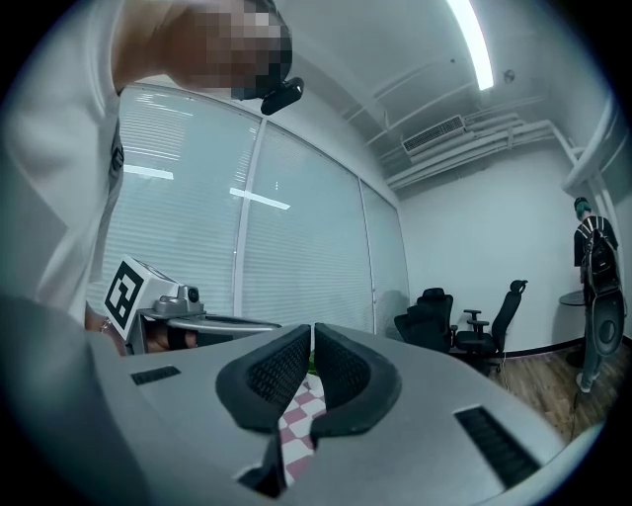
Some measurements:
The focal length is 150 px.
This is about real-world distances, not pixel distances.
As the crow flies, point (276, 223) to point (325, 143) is 1.04 metres.
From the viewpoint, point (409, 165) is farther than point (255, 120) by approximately 1.22 metres.
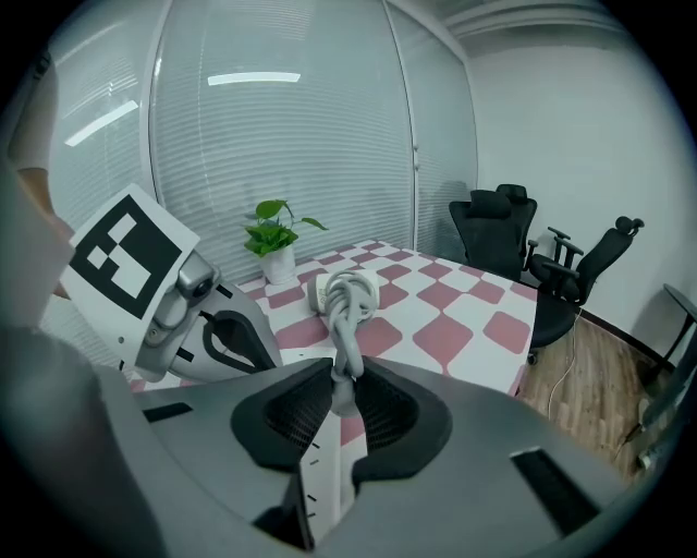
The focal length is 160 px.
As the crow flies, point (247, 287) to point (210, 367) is 0.38 metres.
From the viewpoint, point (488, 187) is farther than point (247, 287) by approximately 0.84 metres.
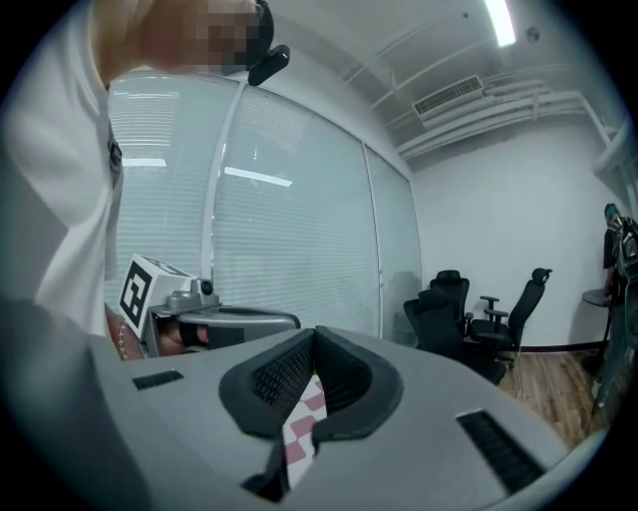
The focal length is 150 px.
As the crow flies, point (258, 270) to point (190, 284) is 0.46 metres.
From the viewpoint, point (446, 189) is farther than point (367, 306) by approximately 0.61 metres.
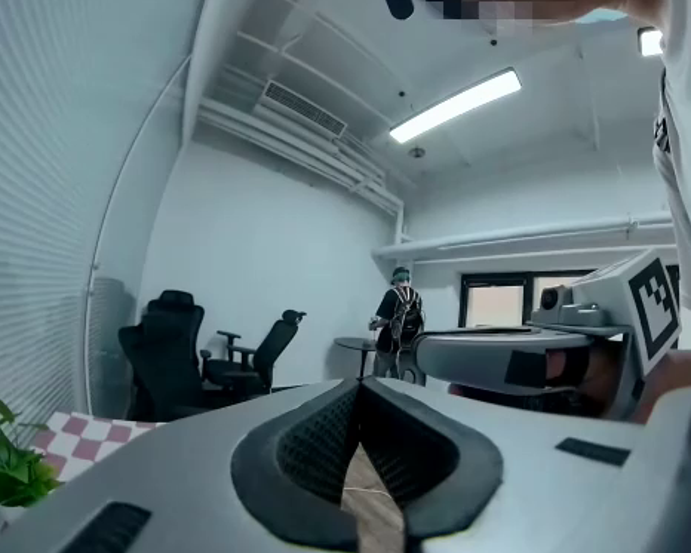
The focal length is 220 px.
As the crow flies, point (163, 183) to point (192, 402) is 1.69 metres.
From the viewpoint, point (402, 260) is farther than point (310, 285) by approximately 0.63 metres.
